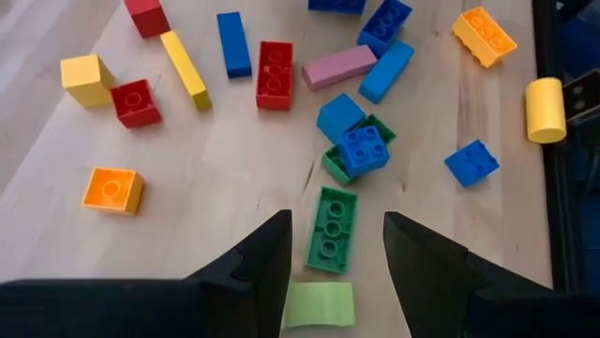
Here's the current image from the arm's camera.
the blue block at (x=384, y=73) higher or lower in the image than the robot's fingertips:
higher
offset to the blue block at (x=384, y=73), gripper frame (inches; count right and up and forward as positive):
(3, 2, 9)
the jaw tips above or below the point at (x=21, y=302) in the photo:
above
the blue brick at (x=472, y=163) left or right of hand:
right
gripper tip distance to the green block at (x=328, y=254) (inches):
5
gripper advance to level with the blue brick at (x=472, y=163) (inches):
6
